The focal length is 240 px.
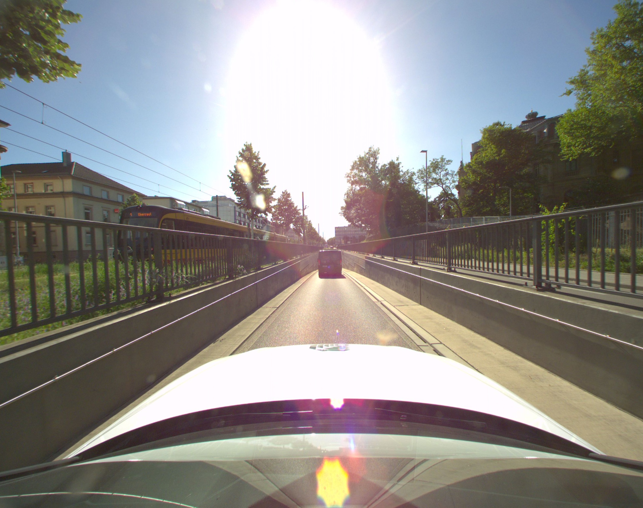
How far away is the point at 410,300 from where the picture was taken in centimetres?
785

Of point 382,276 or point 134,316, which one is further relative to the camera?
point 382,276

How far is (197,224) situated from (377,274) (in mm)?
11252

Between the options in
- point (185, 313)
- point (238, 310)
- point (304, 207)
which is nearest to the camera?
point (185, 313)

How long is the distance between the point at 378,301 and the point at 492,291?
4.17 metres

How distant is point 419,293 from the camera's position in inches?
282

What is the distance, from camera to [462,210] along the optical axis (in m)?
37.1

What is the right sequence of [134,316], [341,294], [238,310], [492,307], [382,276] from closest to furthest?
[134,316], [492,307], [238,310], [341,294], [382,276]

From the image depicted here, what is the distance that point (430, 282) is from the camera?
6.42 metres

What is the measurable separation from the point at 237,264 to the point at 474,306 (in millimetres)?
5480

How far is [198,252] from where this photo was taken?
4.43 m

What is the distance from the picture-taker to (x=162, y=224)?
46.3 feet

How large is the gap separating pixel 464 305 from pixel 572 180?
4929cm

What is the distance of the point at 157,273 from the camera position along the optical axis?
10.9 feet

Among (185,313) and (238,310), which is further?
(238,310)

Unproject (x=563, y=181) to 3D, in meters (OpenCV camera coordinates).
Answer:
(37.24, -10.99, 37.69)

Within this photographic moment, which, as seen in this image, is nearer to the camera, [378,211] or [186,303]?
[186,303]

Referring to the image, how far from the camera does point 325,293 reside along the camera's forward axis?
10021 millimetres

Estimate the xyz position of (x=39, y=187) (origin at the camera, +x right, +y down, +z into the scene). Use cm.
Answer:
(-4155, -930, 3484)

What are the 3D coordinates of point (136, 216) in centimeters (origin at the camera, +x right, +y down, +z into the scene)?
(-887, -166, 1128)

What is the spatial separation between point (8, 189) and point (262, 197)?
546 inches

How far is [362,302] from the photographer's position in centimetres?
784

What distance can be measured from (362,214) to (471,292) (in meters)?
46.5
